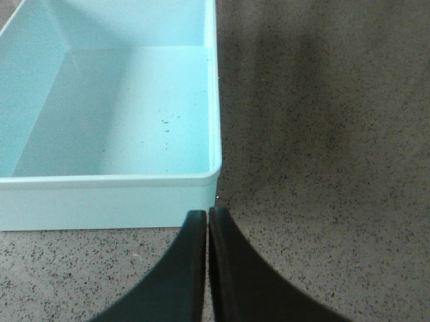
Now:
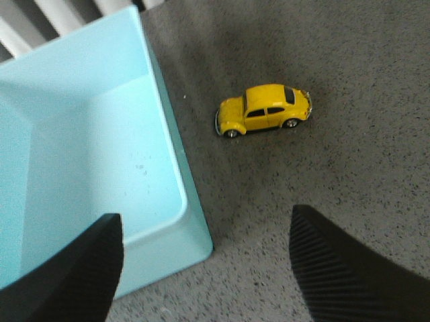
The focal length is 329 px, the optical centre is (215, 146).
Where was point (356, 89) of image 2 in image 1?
[380, 129]
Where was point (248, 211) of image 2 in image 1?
[246, 199]
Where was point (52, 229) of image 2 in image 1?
[57, 149]
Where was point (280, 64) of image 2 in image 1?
[318, 81]
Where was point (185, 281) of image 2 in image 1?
[165, 237]
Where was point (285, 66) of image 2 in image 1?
[323, 85]
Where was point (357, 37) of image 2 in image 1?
[397, 85]
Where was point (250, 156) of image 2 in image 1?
[264, 152]
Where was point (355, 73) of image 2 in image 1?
[384, 115]
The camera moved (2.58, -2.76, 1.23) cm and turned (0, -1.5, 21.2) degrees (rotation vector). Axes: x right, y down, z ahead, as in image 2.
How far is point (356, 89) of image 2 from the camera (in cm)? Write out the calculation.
In image 1: (380, 129)
Lens distortion: small
With the camera's turn undone = (380, 129) rotated by (0, 1.5, -21.2) degrees = (373, 68)
Parallax in y = 68 − 89 = -21 px
Pixels from centre = 68 − 146 = -78 px
Depth = (focal length × move down − pixels from centre × move ahead) / parallax = (329 × (-2.76) − (-78) × 1.23) / (-21) = (-908.04 − (-95.94)) / (-21) = -812.1 / (-21) = 38.7 cm
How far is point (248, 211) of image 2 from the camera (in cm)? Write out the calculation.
In image 1: (246, 199)
Lens distortion: small
With the camera's turn undone = (246, 199) rotated by (0, 1.5, -21.2) degrees = (272, 183)
Parallax in y = 183 − 211 = -28 px
Pixels from centre = 183 − 146 = 37 px
Depth = (focal length × move down − pixels from centre × move ahead) / parallax = (329 × (-2.76) − 37 × 1.23) / (-28) = (-908.04 − 45.51) / (-28) = -953.55 / (-28) = 34.1 cm
